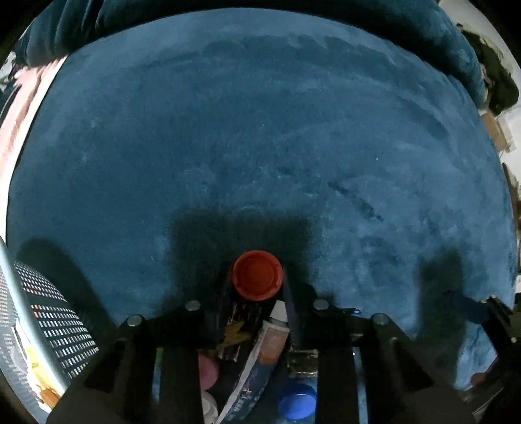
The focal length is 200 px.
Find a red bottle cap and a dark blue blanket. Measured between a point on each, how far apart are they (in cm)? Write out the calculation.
Red bottle cap: pixel (257, 275), depth: about 11.4 cm
Dark blue blanket: pixel (260, 130), depth: about 14.5 cm
Gap in the image plane: about 10.1 cm
Depth gap = 14.5 - 11.4 = 3.1 cm
Distance = sqrt(gap in the image plane^2 + depth gap^2) = sqrt(10.1^2 + 3.1^2) = 10.6 cm
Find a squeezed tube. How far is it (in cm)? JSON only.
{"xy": [260, 355], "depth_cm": 10.0}
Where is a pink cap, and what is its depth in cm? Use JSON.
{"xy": [208, 372], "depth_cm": 9.4}
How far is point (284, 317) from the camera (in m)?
0.111
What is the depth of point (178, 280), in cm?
11.6
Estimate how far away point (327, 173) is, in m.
0.140
